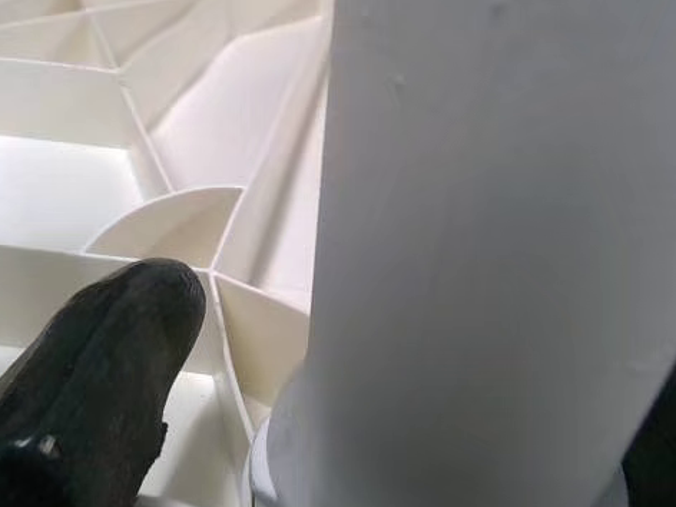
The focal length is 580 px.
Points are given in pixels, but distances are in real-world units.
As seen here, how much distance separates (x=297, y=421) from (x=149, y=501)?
0.023 metres

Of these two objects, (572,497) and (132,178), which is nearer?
(572,497)

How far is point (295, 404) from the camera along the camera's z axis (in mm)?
70

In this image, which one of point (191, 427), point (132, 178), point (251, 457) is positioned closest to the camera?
point (251, 457)

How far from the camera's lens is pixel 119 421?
0.216 ft

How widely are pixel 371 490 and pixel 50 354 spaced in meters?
0.038

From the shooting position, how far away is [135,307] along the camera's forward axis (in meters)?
0.076

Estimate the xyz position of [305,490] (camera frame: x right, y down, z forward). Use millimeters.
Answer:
(-4, 27, 67)

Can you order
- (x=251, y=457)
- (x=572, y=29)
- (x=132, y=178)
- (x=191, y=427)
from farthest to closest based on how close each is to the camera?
(x=132, y=178), (x=191, y=427), (x=251, y=457), (x=572, y=29)

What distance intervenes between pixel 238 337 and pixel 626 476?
72mm

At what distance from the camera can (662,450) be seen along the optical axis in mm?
65

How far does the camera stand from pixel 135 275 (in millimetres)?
82

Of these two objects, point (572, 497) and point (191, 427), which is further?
point (191, 427)

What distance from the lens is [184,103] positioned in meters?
0.233

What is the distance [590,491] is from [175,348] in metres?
0.055

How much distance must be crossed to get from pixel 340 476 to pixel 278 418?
0.016 meters

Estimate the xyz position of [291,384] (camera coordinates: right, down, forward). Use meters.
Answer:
(-0.006, 0.017, 0.075)

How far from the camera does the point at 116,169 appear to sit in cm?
18.8

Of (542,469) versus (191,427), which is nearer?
(542,469)

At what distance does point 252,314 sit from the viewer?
0.112 metres

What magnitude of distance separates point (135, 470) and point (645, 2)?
70 millimetres

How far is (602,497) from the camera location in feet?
0.218

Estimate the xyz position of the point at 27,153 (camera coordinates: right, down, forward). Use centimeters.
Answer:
(-10.6, -3.4, 19.2)
